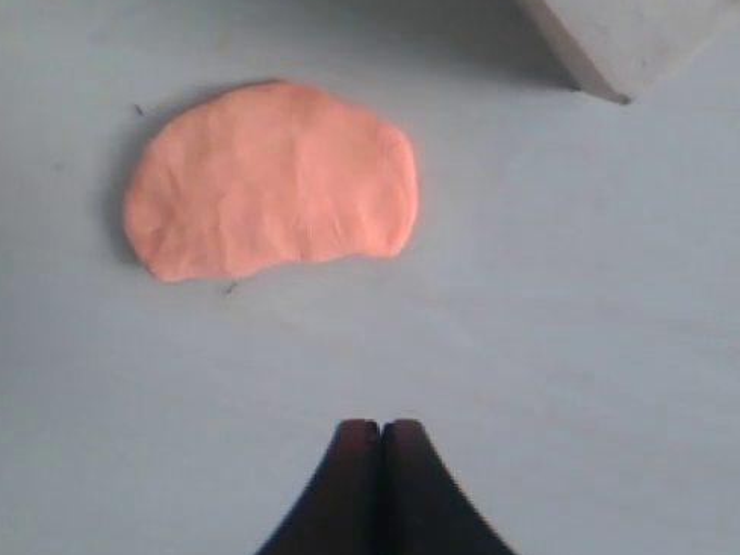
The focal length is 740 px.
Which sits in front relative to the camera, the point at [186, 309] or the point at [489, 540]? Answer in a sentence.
That's the point at [489, 540].

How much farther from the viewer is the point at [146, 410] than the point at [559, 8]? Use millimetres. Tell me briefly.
Looks like 103 millimeters.

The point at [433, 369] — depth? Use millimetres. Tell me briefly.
About 201 millimeters.

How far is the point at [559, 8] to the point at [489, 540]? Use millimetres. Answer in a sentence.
That's roughly 81 millimeters.

